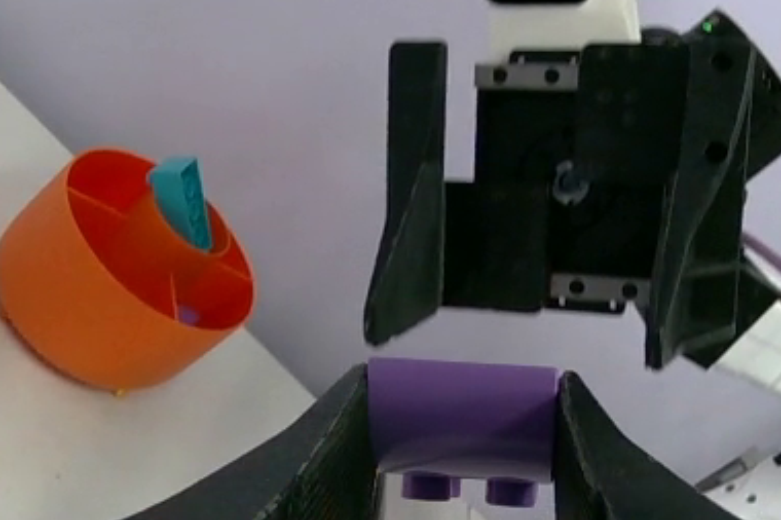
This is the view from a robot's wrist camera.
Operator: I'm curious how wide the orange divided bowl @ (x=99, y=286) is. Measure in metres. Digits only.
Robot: 0.139
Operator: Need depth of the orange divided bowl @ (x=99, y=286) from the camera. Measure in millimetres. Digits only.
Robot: 467
